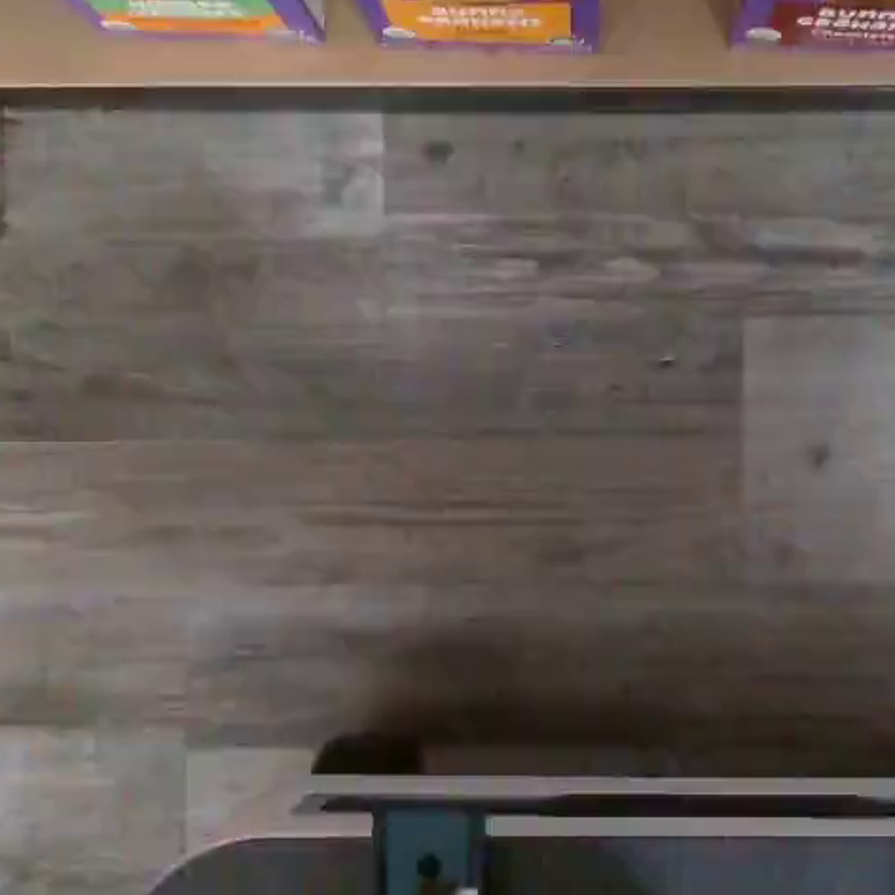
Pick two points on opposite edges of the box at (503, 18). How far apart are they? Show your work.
Real size ≈ 13.5 cm
Edges: (368, 18), (600, 18)
Size in pixels = 600 − 368 = 232 px
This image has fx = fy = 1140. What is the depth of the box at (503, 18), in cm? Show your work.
Distance from the camera = focal length × real size / size in pixels = 1140 × 13.5 / 232 = 66.3 cm
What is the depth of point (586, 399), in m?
0.790
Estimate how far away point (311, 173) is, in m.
0.793
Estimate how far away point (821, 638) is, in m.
0.788
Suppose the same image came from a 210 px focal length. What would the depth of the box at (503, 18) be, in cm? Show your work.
Distance from the camera = focal length × real size / size in pixels = 210 × 13.5 / 232 = 12.2 cm
